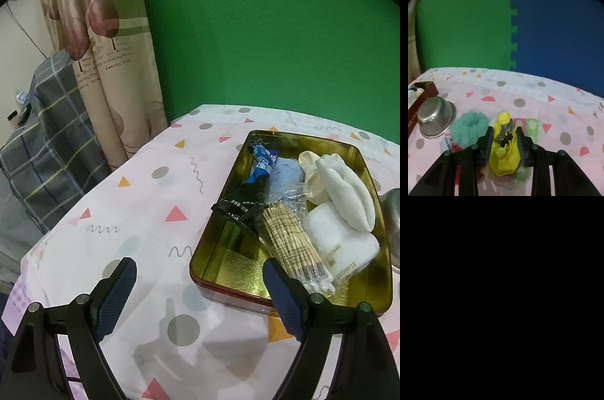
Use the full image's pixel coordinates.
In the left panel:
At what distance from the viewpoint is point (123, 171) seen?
346mm

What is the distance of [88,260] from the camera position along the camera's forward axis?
21.1 cm

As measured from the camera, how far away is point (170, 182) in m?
0.291

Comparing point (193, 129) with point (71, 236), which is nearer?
point (71, 236)

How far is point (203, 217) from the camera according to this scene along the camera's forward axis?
0.228 meters

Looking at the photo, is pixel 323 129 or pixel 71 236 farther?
pixel 323 129

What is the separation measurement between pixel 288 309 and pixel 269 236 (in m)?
0.096

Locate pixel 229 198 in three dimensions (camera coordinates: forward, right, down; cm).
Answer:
(17.1, 2.7, -0.2)

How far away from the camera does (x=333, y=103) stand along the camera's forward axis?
12.78 inches

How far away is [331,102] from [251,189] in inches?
14.95

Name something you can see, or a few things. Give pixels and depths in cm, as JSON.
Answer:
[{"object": "white towel", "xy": [339, 246], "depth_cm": 13.2}, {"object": "black packet", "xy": [238, 209], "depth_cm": 16.4}, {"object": "tin", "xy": [242, 272], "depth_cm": 17.2}, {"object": "curtain", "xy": [114, 62], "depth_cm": 31.0}]

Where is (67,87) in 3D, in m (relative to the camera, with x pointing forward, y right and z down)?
(0.469, -0.479, -0.419)

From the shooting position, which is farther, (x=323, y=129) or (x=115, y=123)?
(x=115, y=123)

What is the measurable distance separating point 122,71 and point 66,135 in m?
0.367

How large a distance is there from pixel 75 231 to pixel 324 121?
0.560 m

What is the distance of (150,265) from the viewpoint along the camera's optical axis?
19.5cm

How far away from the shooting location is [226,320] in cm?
14.3

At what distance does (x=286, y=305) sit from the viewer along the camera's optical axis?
0.074 m
